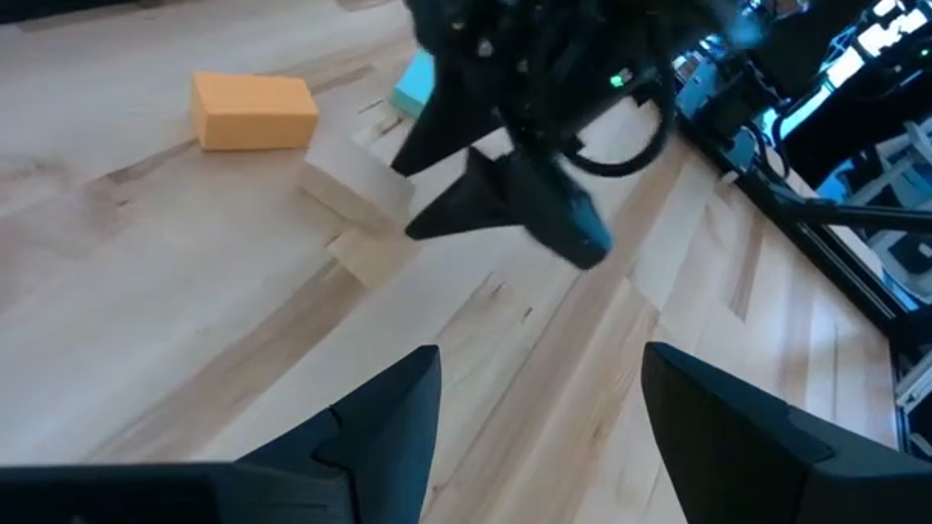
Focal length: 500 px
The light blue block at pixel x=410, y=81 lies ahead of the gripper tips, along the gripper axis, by 30.3 centimetres.
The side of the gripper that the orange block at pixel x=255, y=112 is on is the left.
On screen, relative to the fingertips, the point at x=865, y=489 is lower.
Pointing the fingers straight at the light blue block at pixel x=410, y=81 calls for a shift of 7.5 centimetres left and 6.9 centimetres up.
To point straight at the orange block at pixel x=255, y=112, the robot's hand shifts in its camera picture up.
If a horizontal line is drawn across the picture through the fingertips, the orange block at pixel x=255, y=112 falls above it.
